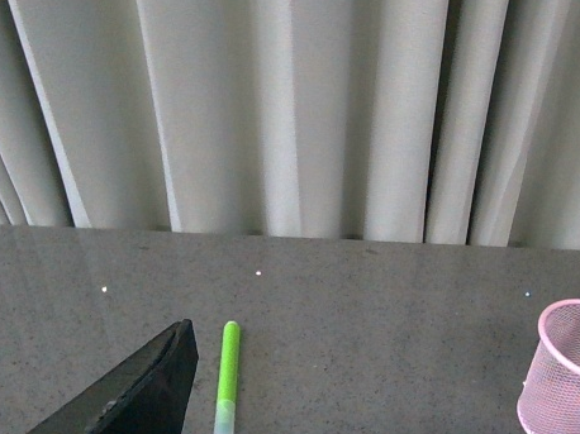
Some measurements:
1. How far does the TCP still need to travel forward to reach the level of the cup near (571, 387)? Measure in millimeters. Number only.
180
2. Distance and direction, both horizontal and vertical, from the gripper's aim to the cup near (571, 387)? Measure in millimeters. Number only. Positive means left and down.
-151, 205
